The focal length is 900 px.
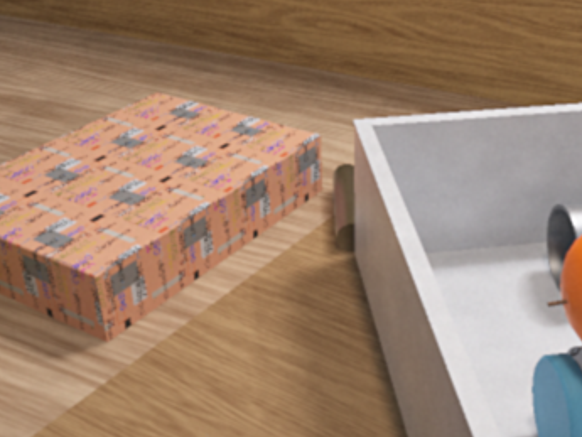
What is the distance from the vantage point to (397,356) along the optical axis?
0.566 metres

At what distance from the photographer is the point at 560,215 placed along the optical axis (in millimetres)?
675

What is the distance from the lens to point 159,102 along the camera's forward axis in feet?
2.932

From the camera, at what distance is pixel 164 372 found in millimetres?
619

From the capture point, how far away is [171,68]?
1140mm

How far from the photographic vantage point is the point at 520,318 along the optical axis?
645 millimetres

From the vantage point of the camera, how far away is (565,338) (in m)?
0.621
